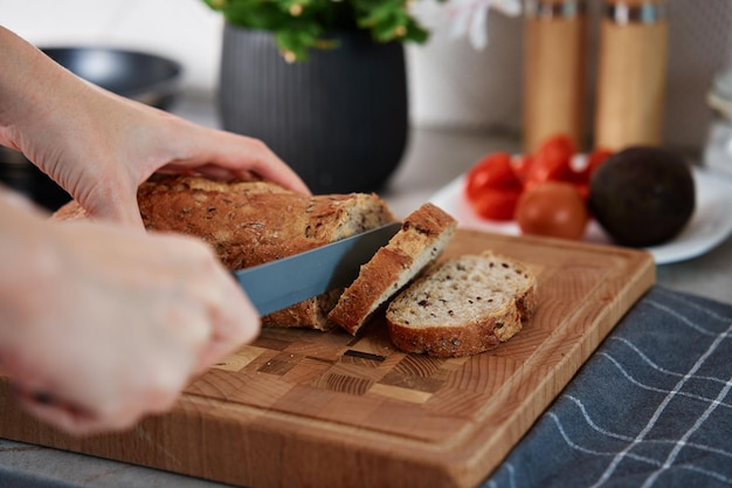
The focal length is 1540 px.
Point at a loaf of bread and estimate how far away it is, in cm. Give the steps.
Position in the image: (256, 226)
Edges: (62, 207), (392, 221)
Apparent span = √((392 − 62)² + (221 − 207)²) = 330 px
True span ≈ 19.8 cm
Depth = focal length × true span / apparent span = 1540 × 19.8 / 330 = 92.4 cm
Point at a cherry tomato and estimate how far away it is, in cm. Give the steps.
Position in the image: (552, 211)
Edges: (516, 206), (588, 215)
Apparent span = √((588 − 516)² + (215 − 206)²) = 73 px
True span ≈ 5.1 cm
Depth = focal length × true span / apparent span = 1540 × 5.1 / 73 = 107.6 cm
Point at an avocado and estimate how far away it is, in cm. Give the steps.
Position in the image: (642, 196)
Edges: (589, 208), (693, 184)
Apparent span = √((693 − 589)² + (208 − 184)²) = 107 px
True span ≈ 7.3 cm
Depth = focal length × true span / apparent span = 1540 × 7.3 / 107 = 105.1 cm
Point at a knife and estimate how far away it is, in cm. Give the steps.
Position in the image: (311, 270)
Edges: (248, 295), (400, 227)
Apparent span = √((400 − 248)² + (295 − 227)²) = 167 px
True span ≈ 9.4 cm
Depth = focal length × true span / apparent span = 1540 × 9.4 / 167 = 86.7 cm
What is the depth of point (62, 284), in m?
0.64
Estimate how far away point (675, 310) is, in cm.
95.7
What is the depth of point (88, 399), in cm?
64.9
